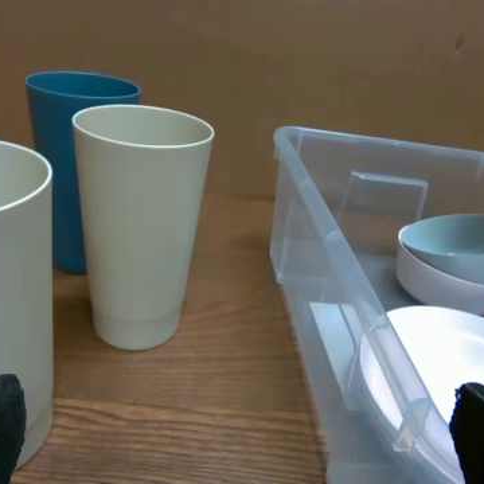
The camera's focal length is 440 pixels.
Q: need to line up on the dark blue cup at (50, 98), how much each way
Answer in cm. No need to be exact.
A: 14 to the left, 3 up
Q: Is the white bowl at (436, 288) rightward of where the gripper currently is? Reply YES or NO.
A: YES
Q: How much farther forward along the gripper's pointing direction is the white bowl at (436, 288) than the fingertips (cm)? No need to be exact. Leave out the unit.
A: 28
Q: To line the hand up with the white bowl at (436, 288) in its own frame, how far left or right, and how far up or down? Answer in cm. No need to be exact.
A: 18 to the right, 14 down
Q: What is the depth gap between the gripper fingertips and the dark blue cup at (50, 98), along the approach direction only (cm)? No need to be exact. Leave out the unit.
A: 26
